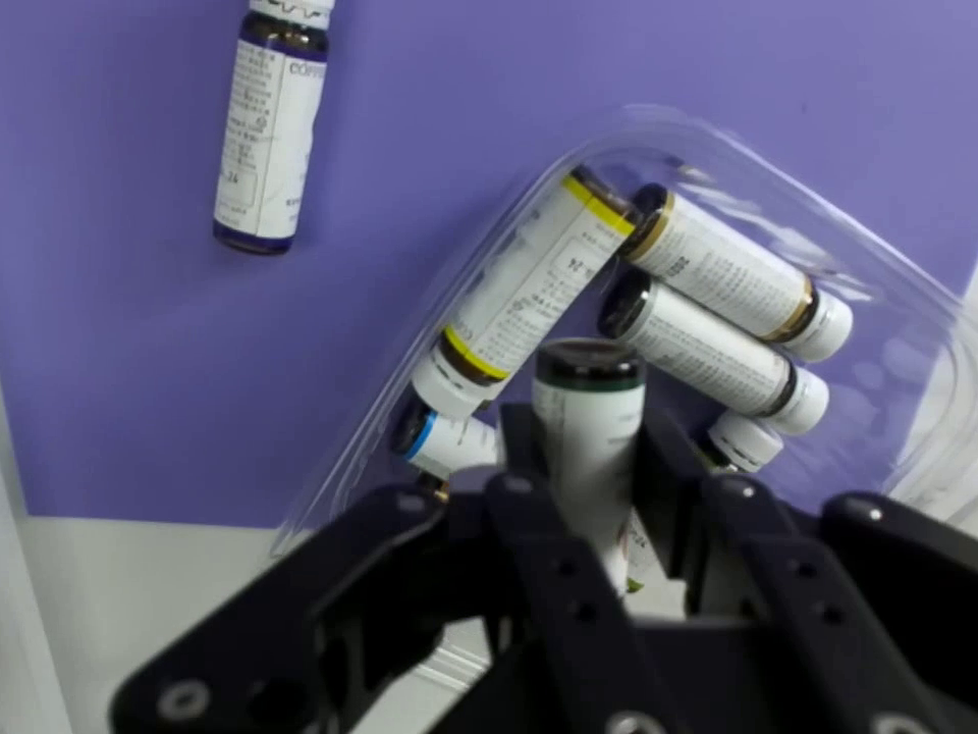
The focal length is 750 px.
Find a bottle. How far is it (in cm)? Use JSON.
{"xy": [279, 72], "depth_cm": 19.8}
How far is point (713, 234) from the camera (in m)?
0.22
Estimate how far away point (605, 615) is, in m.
0.09
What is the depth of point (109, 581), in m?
0.30
